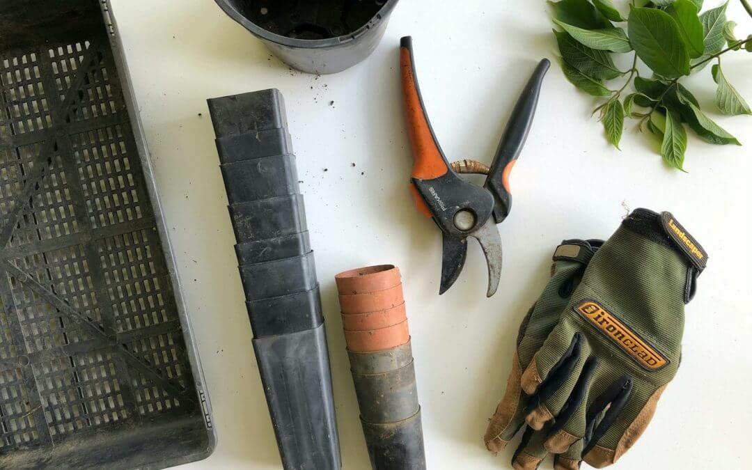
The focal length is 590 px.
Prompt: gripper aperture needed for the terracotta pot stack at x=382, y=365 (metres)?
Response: Roughly 0.047 m

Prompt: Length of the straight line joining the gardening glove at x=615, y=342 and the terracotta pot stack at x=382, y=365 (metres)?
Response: Roughly 0.181 m

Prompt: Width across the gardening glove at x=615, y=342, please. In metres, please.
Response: Roughly 0.098 m

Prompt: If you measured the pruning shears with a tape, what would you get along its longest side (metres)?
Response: Roughly 0.211 m

